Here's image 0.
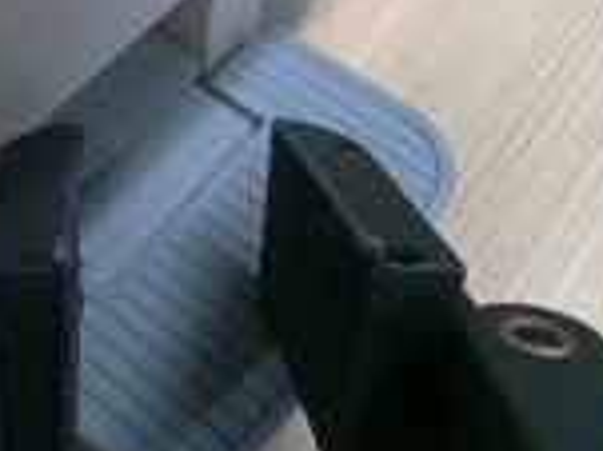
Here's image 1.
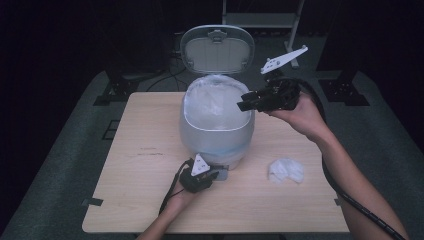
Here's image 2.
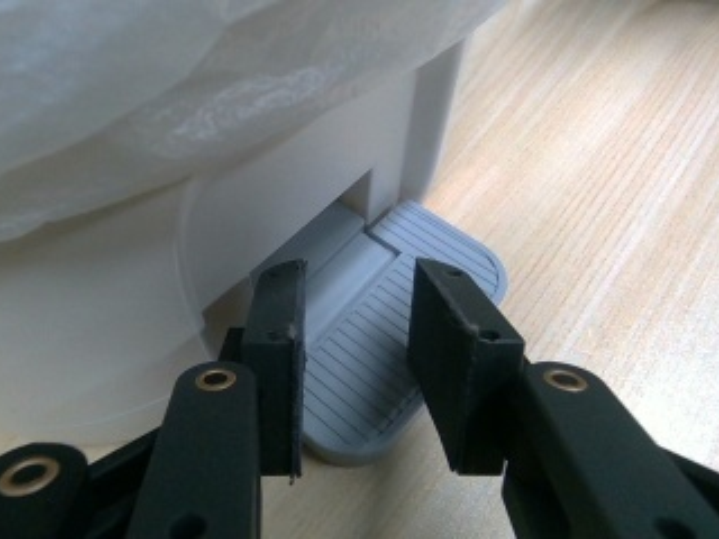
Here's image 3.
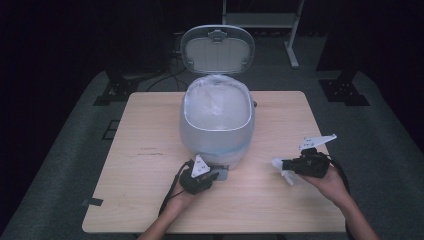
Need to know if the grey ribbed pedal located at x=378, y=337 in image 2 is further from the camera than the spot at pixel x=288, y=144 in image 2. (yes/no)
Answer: yes
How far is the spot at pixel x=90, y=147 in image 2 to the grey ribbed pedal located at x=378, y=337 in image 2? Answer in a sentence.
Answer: It comes to 3.0 inches.
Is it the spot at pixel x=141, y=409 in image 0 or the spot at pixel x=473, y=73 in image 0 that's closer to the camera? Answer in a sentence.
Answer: Pretty sure it's the spot at pixel x=141, y=409 in image 0.
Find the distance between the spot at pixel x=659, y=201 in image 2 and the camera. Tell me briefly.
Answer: Approximately 6.2 inches.
